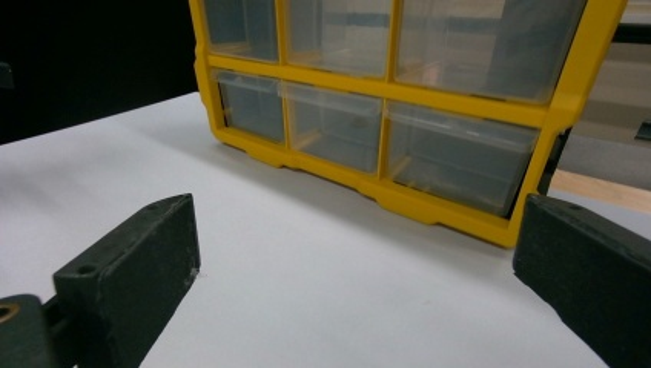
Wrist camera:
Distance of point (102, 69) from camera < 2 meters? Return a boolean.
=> true
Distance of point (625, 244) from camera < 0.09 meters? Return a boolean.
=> true
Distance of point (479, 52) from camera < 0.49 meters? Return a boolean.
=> true
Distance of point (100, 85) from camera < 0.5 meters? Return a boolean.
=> false
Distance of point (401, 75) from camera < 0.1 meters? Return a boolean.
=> false
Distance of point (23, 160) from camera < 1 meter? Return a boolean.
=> true
